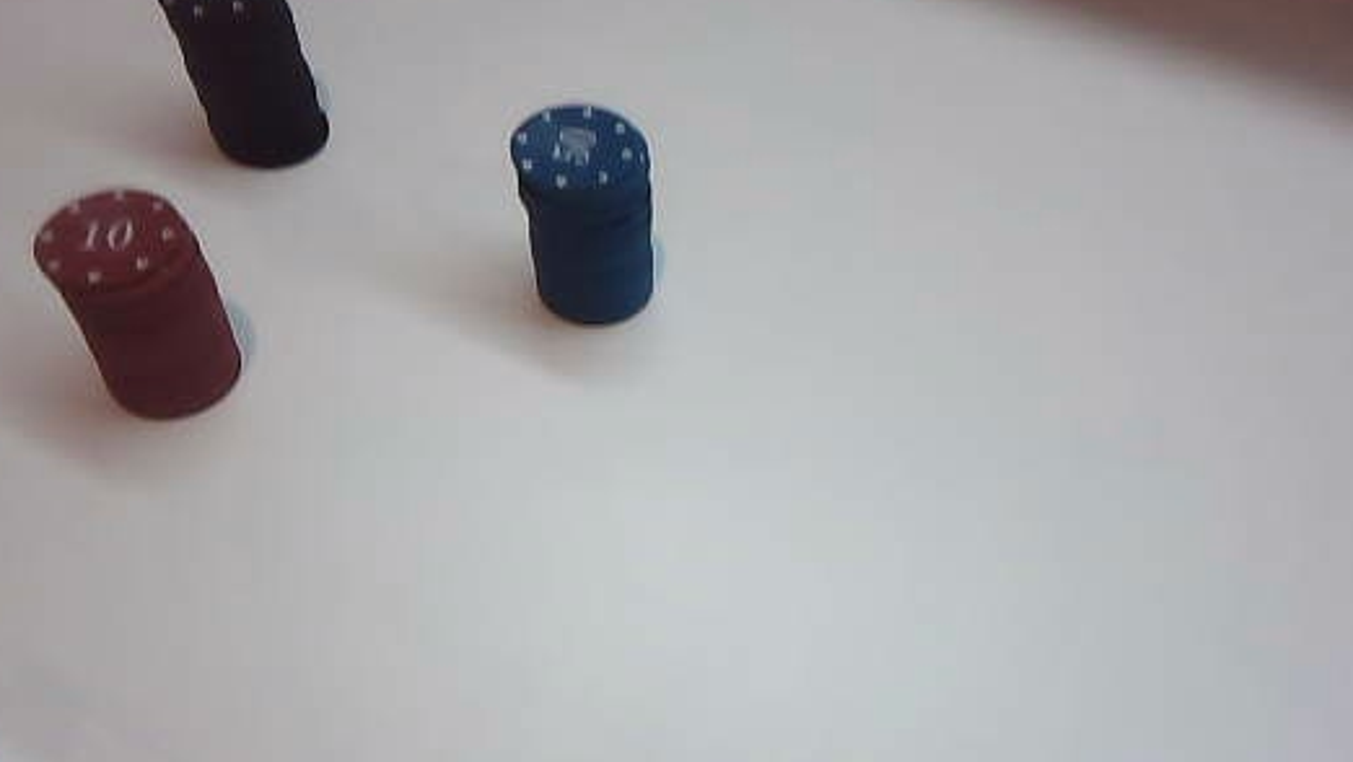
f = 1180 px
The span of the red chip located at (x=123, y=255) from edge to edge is 0.038 meters.
